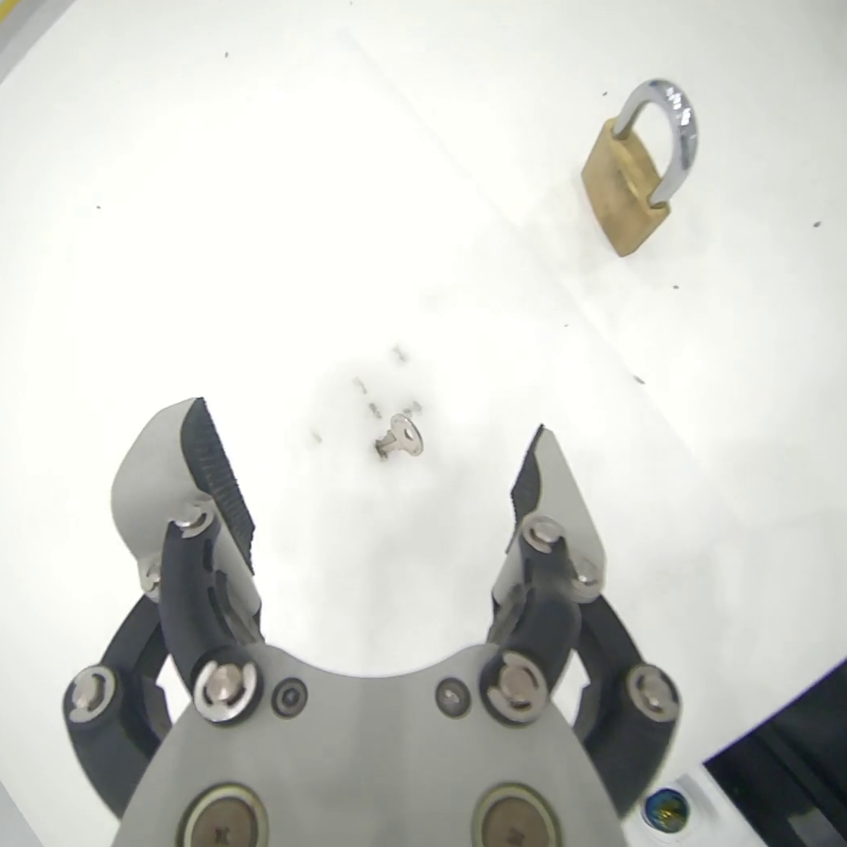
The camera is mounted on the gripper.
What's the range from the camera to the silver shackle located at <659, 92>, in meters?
Estimated at 0.112 m.

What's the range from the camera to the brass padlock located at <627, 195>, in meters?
Estimated at 0.146 m.

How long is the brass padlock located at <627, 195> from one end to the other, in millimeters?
It's 61 mm long.

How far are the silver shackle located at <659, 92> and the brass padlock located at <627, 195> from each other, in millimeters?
Looks like 38 mm.

